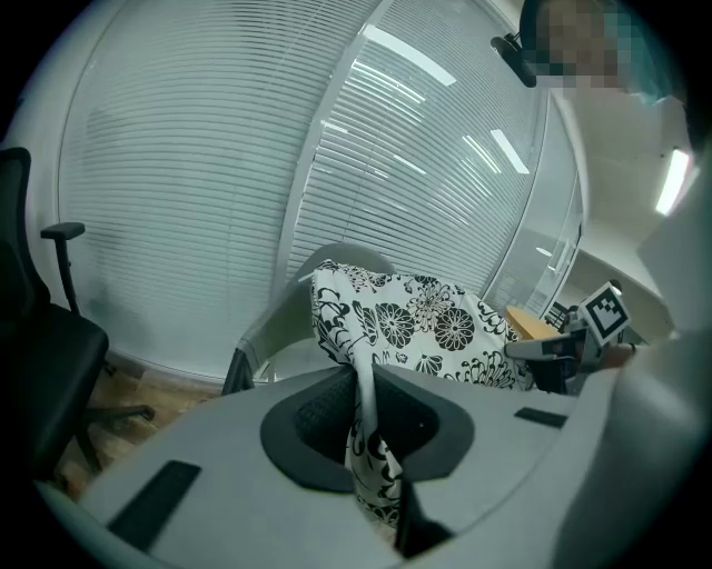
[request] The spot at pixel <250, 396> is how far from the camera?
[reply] 59mm
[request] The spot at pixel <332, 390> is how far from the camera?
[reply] 76mm
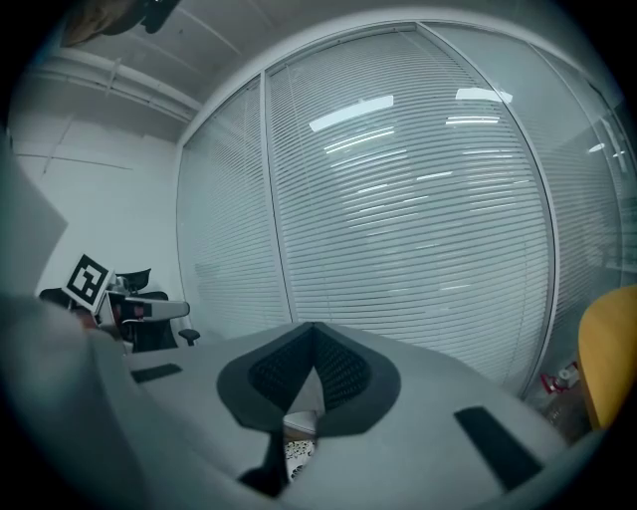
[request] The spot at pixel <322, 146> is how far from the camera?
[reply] 516mm
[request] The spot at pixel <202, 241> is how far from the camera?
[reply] 881mm
